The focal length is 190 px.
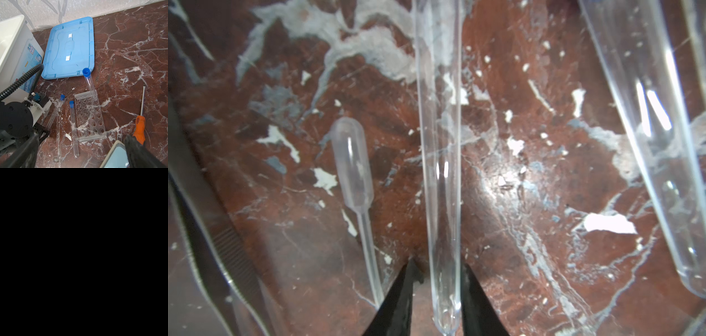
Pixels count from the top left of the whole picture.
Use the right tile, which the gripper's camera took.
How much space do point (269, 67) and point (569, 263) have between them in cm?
15.5

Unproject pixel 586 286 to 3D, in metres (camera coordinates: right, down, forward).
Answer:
(0.081, 0.059, 0.101)

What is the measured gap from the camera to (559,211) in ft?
0.29

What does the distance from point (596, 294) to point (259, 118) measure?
180 millimetres

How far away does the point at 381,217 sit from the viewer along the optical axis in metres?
0.09

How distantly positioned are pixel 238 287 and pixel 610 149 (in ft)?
0.58

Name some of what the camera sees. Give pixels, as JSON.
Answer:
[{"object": "clear tube", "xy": [438, 116]}]

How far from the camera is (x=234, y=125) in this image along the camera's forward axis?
75 millimetres

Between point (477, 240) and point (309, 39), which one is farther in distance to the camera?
point (477, 240)

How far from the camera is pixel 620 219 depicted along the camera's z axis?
89 millimetres

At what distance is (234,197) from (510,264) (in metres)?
0.13

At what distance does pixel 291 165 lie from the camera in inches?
3.15

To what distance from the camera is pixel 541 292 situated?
0.333ft

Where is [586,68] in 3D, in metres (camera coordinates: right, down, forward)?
(0.056, -0.035, 0.071)

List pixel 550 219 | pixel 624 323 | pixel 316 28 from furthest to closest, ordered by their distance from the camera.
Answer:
pixel 624 323 → pixel 550 219 → pixel 316 28

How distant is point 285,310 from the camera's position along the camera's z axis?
0.10 meters

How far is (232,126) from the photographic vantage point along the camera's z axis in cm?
7.5
